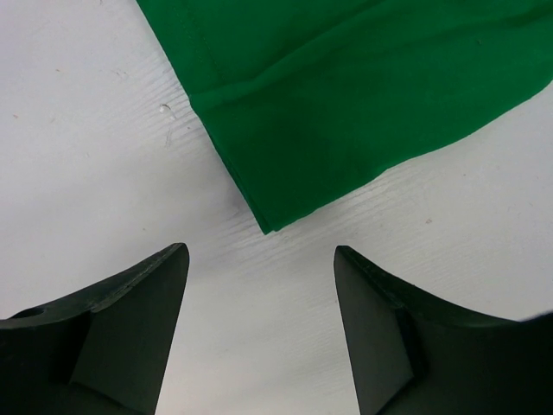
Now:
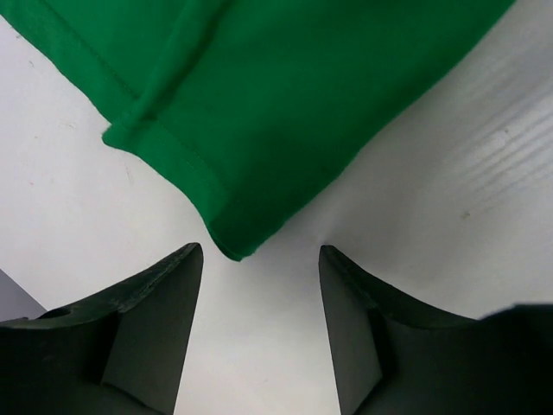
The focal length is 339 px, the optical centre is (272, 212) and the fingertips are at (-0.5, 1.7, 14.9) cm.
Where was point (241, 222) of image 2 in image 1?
[278, 202]
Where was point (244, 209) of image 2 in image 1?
[285, 193]
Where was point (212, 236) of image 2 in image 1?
[250, 207]
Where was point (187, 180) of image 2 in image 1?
[243, 158]
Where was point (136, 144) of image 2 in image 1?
[211, 116]
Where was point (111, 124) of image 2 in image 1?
[192, 95]
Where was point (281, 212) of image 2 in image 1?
[316, 198]
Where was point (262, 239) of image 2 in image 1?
[292, 219]
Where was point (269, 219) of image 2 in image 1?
[304, 204]
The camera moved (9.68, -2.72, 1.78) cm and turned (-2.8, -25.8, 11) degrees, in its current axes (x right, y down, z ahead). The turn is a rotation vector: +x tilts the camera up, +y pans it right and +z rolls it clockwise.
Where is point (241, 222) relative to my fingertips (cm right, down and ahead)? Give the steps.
Match in image 1: (278, 202)
Lens distortion: small
Without the rotation = (278, 202) rotated by (2.8, 25.8, -11) degrees = (438, 166)
Shift in x = 438 − 241 = 197 px
Pixels from centre = 438 − 272 = 166 px
Depth = (focal length × move right − pixels from centre × move ahead) ÷ shift = (339 × 9.68 − 166 × 1.78) ÷ 197 = (3281.52 − 295.48) ÷ 197 = 2986.04 ÷ 197 = 15.2 cm
Right of the camera = (x − centre x) × depth ÷ focal length = (241 − 272) × 15.2 ÷ 339 = -1.4 cm
Down from the camera = (y − centre y) × depth ÷ focal length = (222 − 212) × 15.2 ÷ 339 = 0.4 cm
From the fingertips = (right, down, depth) − fingertips = (-1.4, 0.4, 15.2) − (-0.5, 1.7, 14.9) = (-0.9, -1.3, 0.3) cm
Between the fingers? maybe
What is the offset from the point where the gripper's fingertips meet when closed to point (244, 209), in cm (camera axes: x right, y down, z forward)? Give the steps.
Match in image 1: (285, 193)
Lens distortion: small
Without the rotation = (285, 193) rotated by (2.8, 25.8, -11) degrees = (445, 154)
Shift in x = 445 − 244 = 201 px
Pixels from centre = 445 − 272 = 173 px
Depth = (focal length × move right − pixels from centre × move ahead) ÷ shift = (339 × 9.68 − 173 × 1.78) ÷ 201 = (3281.52 − 307.94) ÷ 201 = 2973.58 ÷ 201 = 14.8 cm
Right of the camera = (x − centre x) × depth ÷ focal length = (244 − 272) × 14.8 ÷ 339 = -1.2 cm
Down from the camera = (y − centre y) × depth ÷ focal length = (209 − 212) × 14.8 ÷ 339 = -0.1 cm
From the fingertips = (right, down, depth) − fingertips = (-1.2, -0.1, 14.8) − (-0.5, 1.7, 14.9) = (-0.7, -1.8, -0.1) cm
Between the fingers? maybe
